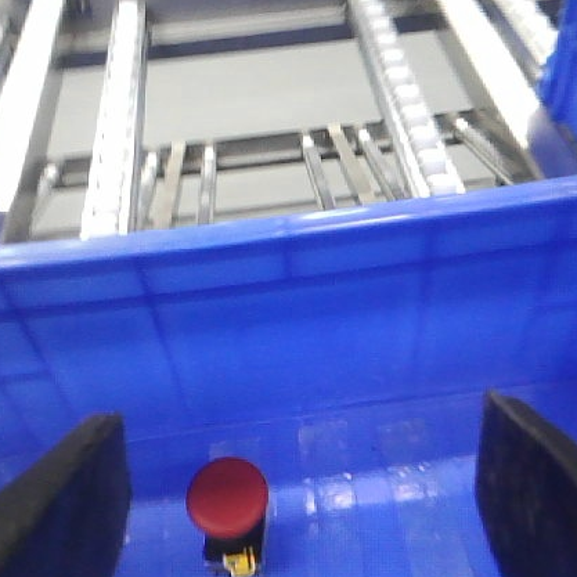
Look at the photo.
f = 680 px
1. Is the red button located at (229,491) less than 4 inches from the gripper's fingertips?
No
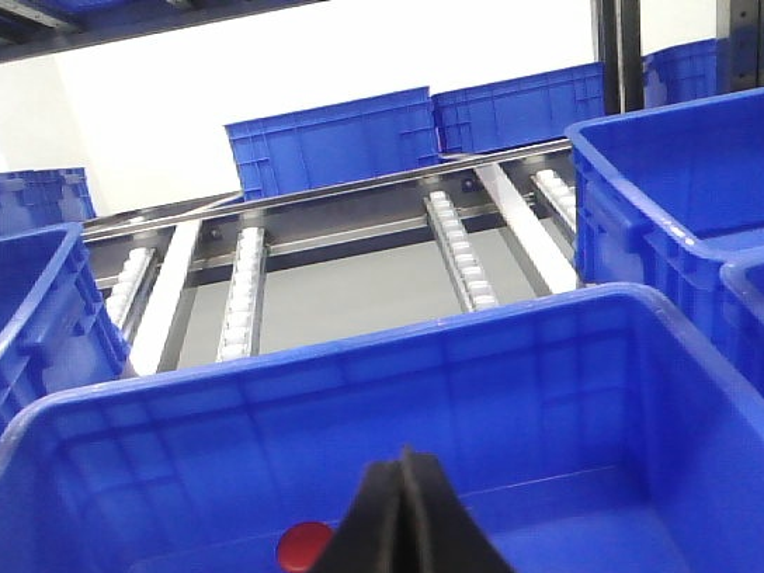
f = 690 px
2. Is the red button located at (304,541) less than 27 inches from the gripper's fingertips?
Yes
